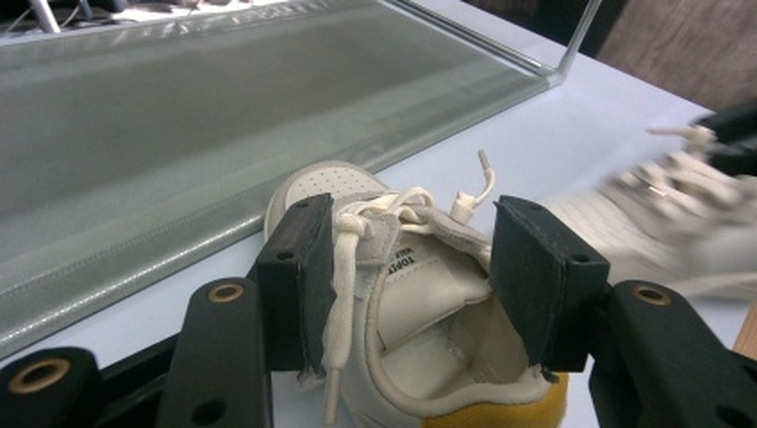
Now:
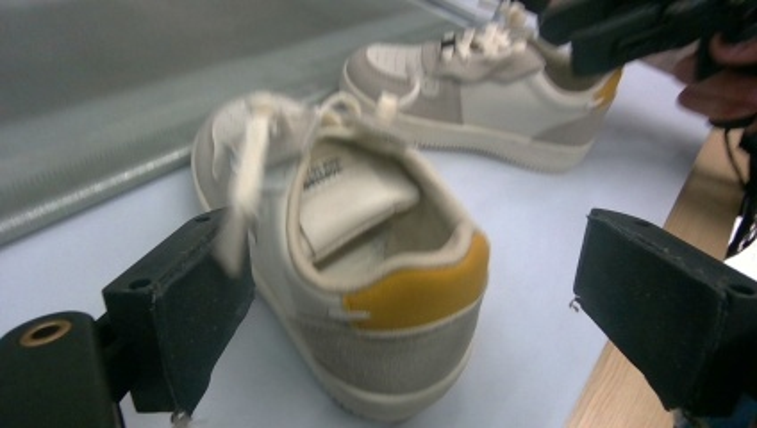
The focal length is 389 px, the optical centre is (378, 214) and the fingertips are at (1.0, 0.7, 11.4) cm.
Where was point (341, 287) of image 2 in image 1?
[420, 410]
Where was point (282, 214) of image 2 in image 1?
[363, 323]
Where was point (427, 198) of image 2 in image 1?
[498, 296]
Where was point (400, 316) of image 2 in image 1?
out of view
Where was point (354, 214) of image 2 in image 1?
[426, 310]
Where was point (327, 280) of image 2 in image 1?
[405, 399]
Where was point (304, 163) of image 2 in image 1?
[385, 268]
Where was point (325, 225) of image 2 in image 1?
[398, 318]
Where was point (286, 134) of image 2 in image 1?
[370, 242]
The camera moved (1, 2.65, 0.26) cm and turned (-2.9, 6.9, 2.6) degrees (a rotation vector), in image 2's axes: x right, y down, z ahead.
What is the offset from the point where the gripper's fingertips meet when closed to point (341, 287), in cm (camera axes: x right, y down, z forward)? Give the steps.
Same point in image 1: (420, 410)
Lens distortion: small
Corrected for the turn = (420, 410) rotated by (2.9, -6.9, -2.6) degrees = (381, 384)
Parallax in y = 384 − 287 = 97 px
Pixels from centre = 384 − 214 = 170 px
Depth = (focal length × move down − pixels from centre × move ahead) / parallax = (389 × 2.65 − 170 × 0.26) / 97 = (1030.85 − 44.2) / 97 = 986.65 / 97 = 10.2 cm
Right of the camera = (x − centre x) × depth / focal length = (341 − 378) × 10.2 / 389 = -1.0 cm
Down from the camera = (y − centre y) × depth / focal length = (287 − 214) × 10.2 / 389 = 1.9 cm
Offset = (right, down, depth) − fingertips = (-1.0, 1.9, 10.2) − (1.0, 0.7, 11.4) = (-2.0, 1.2, -1.2) cm
Between the fingers? yes
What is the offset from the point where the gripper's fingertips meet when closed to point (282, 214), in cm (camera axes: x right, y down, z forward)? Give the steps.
Same point in image 1: (363, 323)
Lens distortion: small
Corrected for the turn = (363, 323) rotated by (2.9, -6.9, -2.6) degrees = (321, 305)
Parallax in y = 305 − 214 = 91 px
Pixels from centre = 305 − 214 = 91 px
Depth = (focal length × move down − pixels from centre × move ahead) / parallax = (389 × 2.65 − 91 × 0.26) / 91 = (1030.85 − 23.66) / 91 = 1007.19 / 91 = 11.1 cm
Right of the camera = (x − centre x) × depth / focal length = (282 − 378) × 11.1 / 389 = -2.7 cm
Down from the camera = (y − centre y) × depth / focal length = (214 − 214) × 11.1 / 389 = 0.0 cm
Offset = (right, down, depth) − fingertips = (-2.7, 0.0, 11.1) − (1.0, 0.7, 11.4) = (-3.7, -0.7, -0.3) cm
Between the fingers? maybe
